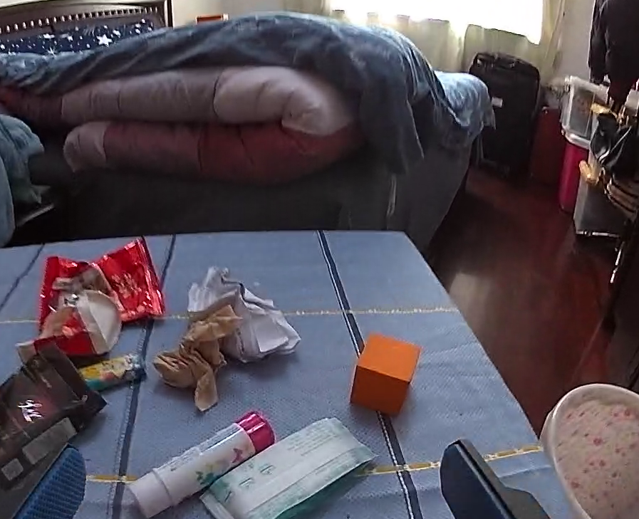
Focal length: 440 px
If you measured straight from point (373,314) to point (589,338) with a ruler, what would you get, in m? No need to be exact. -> 1.22 m
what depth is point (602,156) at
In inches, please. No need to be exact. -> 59 in
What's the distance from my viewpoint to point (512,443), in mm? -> 255 mm
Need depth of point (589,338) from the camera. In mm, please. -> 1229 mm
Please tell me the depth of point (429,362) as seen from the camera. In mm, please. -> 322 mm
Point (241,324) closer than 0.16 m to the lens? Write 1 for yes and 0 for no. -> 0
